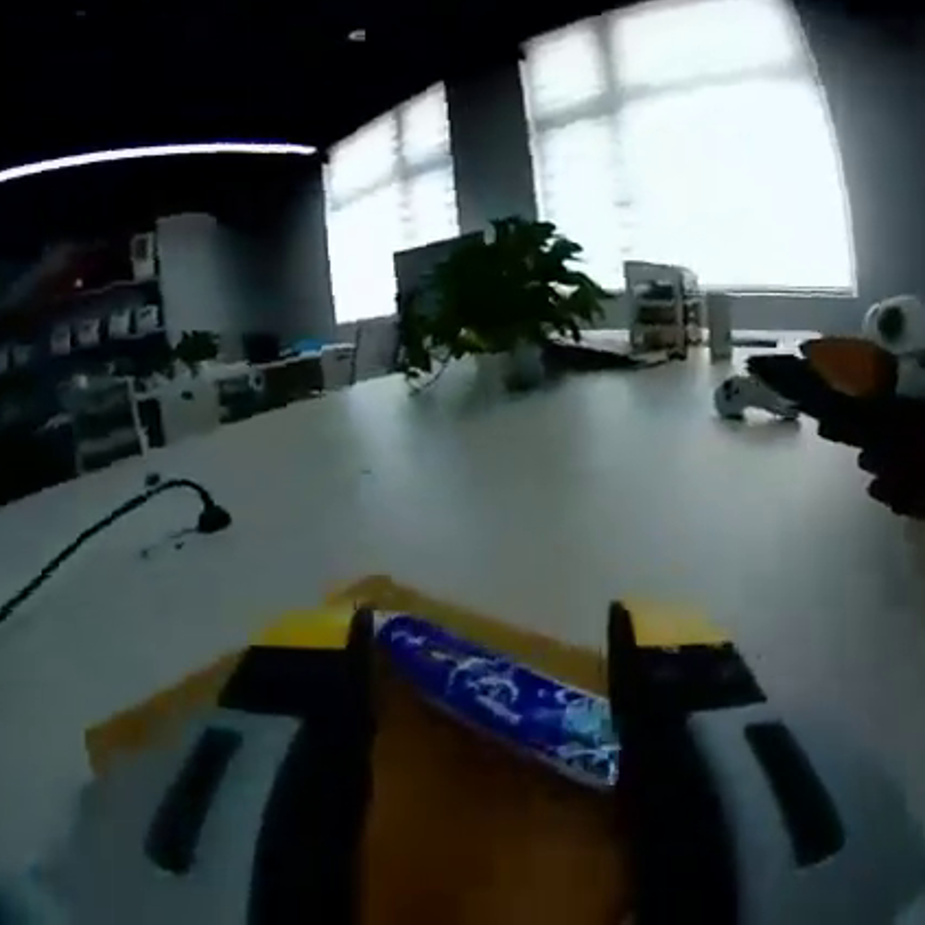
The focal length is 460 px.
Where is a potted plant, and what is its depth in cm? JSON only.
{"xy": [506, 291], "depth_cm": 94.8}
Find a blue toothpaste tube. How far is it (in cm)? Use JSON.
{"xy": [554, 722], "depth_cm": 14.1}
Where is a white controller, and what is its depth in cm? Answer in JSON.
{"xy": [740, 390], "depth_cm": 55.9}
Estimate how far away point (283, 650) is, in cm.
8.3
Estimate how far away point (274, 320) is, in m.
4.582
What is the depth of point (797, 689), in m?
0.150
